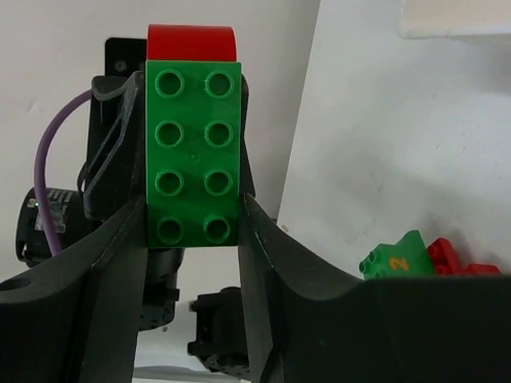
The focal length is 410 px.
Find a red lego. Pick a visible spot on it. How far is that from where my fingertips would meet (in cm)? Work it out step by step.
Where the fingertips would meet: at (194, 202), depth ≈ 14.9 cm
Red lego: at (187, 43), depth ≈ 14.7 cm
Forward = object depth − fingertip depth = 14.7 − 14.9 = -0.2 cm
Right of the fingertips ≈ -0.2 cm
Down from the fingertips ≈ -5.7 cm
Total distance = √(forward² + right² + down²) = √((-0.2)² + (-0.2)² + (-5.7)²) = 5.7 cm
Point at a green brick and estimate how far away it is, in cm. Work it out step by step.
Pixel: (406, 257)
Opposite edges: (368, 256), (426, 252)
Apparent size = √((426 − 368)² + (256 − 252)²) = 58 px
Physical size ≈ 4.1 cm
Distance = focal length × physical size ÷ apparent size = 410 × 4.1 ÷ 58 = 29.0 cm
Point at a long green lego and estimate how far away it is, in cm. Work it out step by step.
Pixel: (193, 97)
Opposite edges: (193, 61), (193, 246)
Apparent size = 246 − 61 = 185 px
Physical size ≈ 6.2 cm
Distance = focal length × physical size ÷ apparent size = 410 × 6.2 ÷ 185 = 13.7 cm
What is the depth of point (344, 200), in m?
0.48
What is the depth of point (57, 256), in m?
0.09
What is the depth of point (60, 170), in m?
0.71
